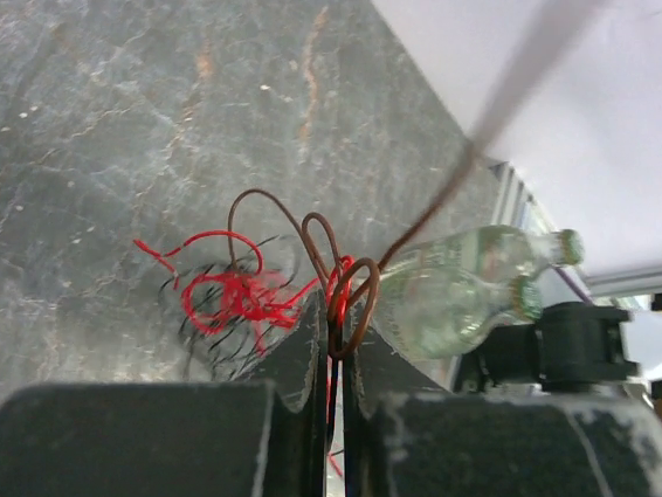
[request] I want to know how far pixel column 0, row 129 is from pixel column 502, row 88.
(A) 0.551 m (B) 0.304 m
[reply] A
[request] I want to know how far pixel column 357, row 110 is from pixel column 202, row 281.
(A) 0.252 m (B) 0.060 m (C) 0.123 m
[reply] A
[request] I want to know how far pixel column 254, row 2 is from pixel column 27, row 47.
(A) 0.105 m (B) 0.199 m
[reply] B
[request] Tell me how far into the scene pixel column 0, row 129 sits, measured from the camera.
(A) 0.254 m (B) 0.547 m (C) 0.373 m (D) 0.173 m
[reply] A
[request] Which of these is closer to the viewer: pixel column 531, row 371 or pixel column 27, row 47?
(A) pixel column 27, row 47 (B) pixel column 531, row 371
[reply] A
[request] I want to know how far pixel column 357, row 110 is from the camera.
(A) 0.467 m (B) 0.264 m
[reply] A
[request] Report the depth value at pixel column 254, row 2.
(A) 0.403 m (B) 0.656 m (C) 0.248 m
[reply] A
